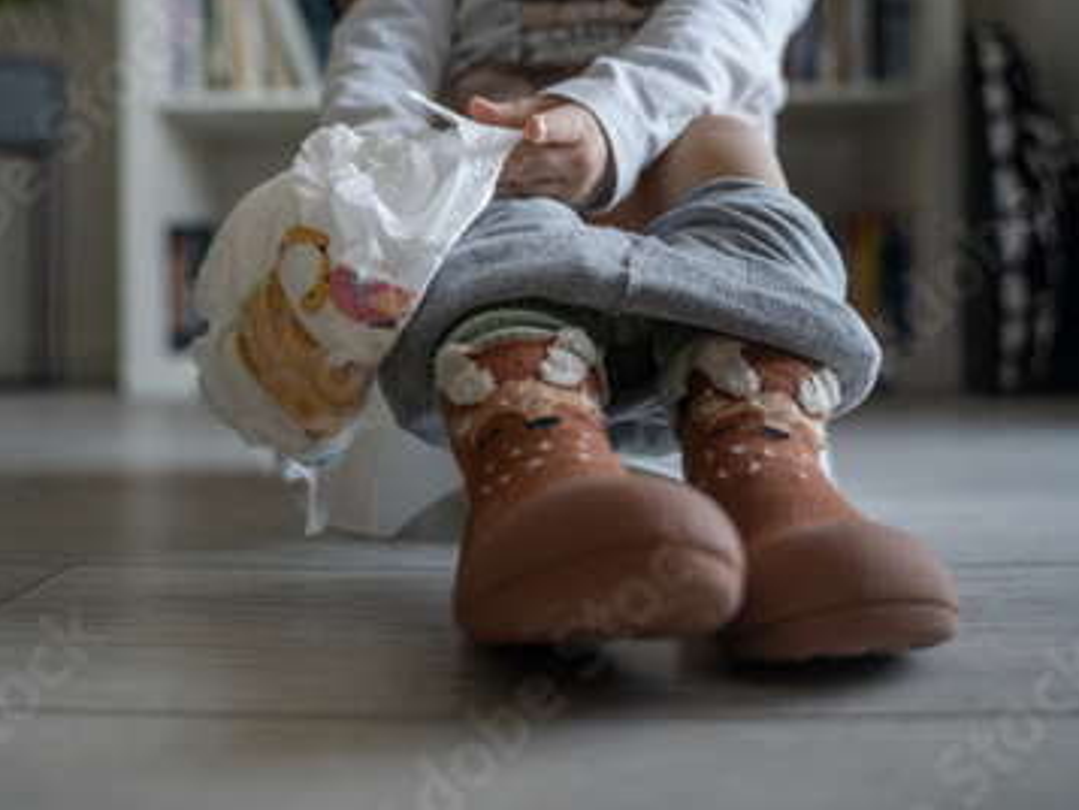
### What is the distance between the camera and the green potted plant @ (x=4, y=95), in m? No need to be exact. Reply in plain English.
Seen from the camera, the green potted plant @ (x=4, y=95) lies at a depth of 1.83 m.

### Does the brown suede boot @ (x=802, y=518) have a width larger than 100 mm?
no

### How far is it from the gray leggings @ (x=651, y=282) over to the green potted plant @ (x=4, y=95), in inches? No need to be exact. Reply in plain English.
The distance from the gray leggings @ (x=651, y=282) to the green potted plant @ (x=4, y=95) is 52 in.

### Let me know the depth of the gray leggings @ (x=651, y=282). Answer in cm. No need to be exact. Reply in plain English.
Relative to the camera, the gray leggings @ (x=651, y=282) sits at a depth of 63 cm.

